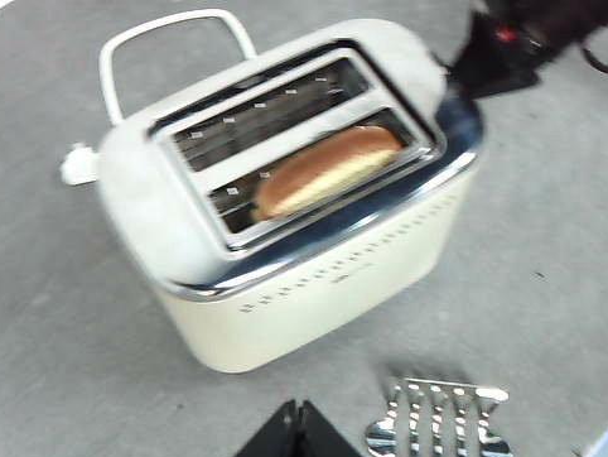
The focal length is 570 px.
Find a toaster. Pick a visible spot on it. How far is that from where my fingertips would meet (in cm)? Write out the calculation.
Where the fingertips would meet: pixel (296, 419), depth ~ 13.3 cm
Toaster: pixel (250, 289), depth ~ 34.7 cm
Ahead = object depth - fingertip depth = 34.7 - 13.3 = 21.4 cm
Right of the fingertips ~ -2.8 cm
Down from the fingertips ~ -3.5 cm
Straight-line distance = sqrt(ahead**2 + right**2 + down**2) = sqrt(21.4**2 + (-2.8)**2 + (-3.5)**2) = 21.9 cm
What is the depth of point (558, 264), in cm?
54.5
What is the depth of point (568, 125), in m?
0.61
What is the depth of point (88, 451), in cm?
48.0
